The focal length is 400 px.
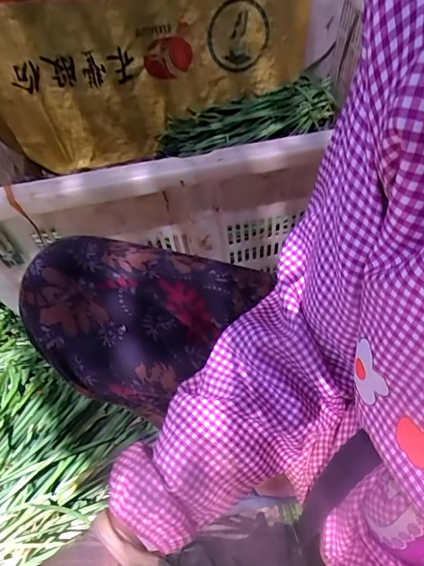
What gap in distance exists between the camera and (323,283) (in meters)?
0.272

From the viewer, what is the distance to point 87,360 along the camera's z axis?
1.124 feet

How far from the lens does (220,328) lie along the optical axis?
355 millimetres

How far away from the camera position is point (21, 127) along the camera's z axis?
0.816 m

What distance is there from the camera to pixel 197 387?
334 mm

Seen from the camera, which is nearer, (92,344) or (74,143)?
(92,344)

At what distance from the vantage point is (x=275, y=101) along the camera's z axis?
863 mm

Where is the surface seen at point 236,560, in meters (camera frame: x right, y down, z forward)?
(0.033, 0.402, 0.511)

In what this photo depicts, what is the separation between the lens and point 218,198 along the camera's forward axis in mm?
508

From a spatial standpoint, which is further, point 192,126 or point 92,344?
point 192,126

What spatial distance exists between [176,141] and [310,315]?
705 millimetres

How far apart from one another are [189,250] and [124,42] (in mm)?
419

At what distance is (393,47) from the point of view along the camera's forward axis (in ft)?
0.556

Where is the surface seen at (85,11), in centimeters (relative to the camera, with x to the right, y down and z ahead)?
(-17.7, -38.1, 72.8)

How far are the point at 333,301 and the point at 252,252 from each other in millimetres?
339

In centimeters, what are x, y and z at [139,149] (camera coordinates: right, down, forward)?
(-13.9, -25.2, 93.2)

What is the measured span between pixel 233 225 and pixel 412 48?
40.0 centimetres

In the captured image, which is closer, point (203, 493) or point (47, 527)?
point (203, 493)

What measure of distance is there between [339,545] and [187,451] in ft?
0.505

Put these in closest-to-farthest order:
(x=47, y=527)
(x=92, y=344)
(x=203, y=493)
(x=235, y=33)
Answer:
(x=203, y=493)
(x=92, y=344)
(x=47, y=527)
(x=235, y=33)

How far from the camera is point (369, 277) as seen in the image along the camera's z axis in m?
0.203

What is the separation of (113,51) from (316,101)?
1.190ft

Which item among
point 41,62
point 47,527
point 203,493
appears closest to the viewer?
point 203,493
